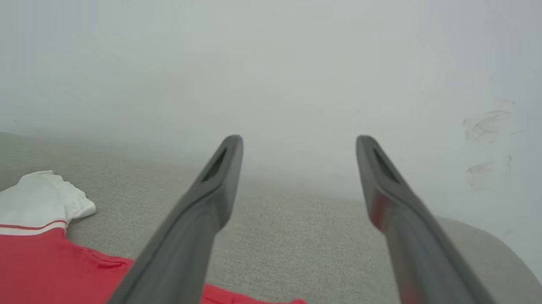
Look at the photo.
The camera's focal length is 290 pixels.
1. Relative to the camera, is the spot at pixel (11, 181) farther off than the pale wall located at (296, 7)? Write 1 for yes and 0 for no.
0
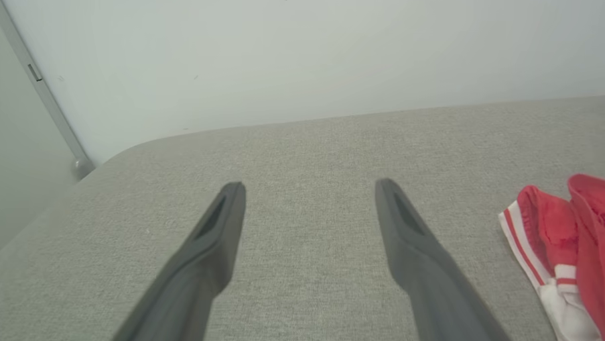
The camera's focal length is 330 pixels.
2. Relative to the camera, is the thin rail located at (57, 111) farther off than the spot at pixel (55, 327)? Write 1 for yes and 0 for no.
1
